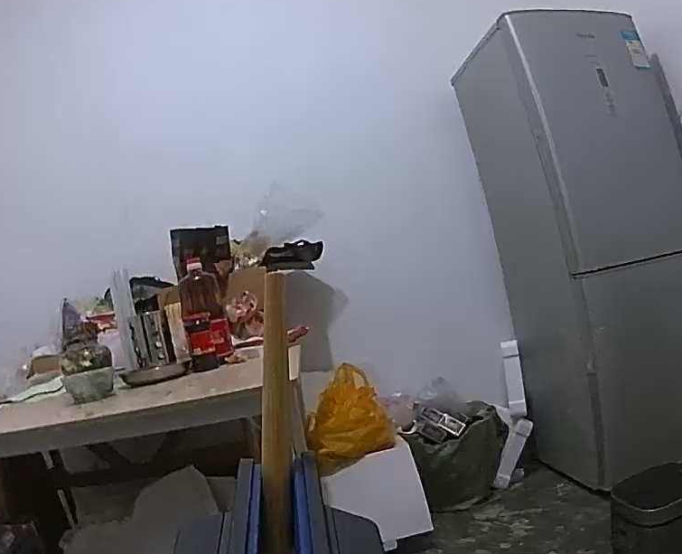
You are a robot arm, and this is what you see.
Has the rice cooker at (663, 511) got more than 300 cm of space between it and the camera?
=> No.
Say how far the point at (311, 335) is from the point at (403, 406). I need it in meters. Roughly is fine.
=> The straight-line distance between the point at (311, 335) and the point at (403, 406) is 0.47 m.
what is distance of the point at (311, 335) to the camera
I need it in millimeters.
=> The depth of the point at (311, 335) is 2184 mm.
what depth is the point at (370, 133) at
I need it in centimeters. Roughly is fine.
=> Along the camera's viewing axis, the point at (370, 133) is 226 cm out.
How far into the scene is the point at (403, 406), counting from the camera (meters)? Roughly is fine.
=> Measured from the camera, the point at (403, 406) is 1.95 m away.
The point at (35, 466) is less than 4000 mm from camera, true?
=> Yes.
